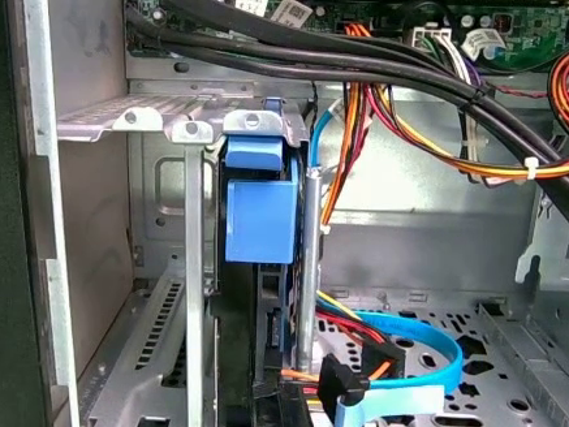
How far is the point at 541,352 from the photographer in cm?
29.9

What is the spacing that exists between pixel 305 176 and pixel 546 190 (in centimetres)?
12.0

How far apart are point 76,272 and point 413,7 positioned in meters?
0.203

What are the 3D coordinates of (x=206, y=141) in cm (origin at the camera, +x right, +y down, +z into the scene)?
(-2.3, -2.1, 15.1)

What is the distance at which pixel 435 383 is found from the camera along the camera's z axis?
6.28 inches

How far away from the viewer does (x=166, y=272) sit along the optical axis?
1.069ft

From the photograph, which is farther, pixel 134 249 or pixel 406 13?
pixel 134 249

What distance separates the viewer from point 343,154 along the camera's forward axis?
239mm

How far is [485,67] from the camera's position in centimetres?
27.7

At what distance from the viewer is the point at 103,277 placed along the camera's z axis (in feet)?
0.833

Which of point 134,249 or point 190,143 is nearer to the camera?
point 190,143

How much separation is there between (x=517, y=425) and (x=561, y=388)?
45 millimetres

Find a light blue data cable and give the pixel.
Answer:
[453,365]

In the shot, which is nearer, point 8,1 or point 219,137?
point 8,1

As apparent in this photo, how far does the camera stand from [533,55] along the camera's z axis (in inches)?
11.05

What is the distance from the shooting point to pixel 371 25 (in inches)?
10.36

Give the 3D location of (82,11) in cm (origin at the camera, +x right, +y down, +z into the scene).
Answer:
(-8.9, -9.0, 21.7)

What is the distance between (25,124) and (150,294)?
0.198 metres
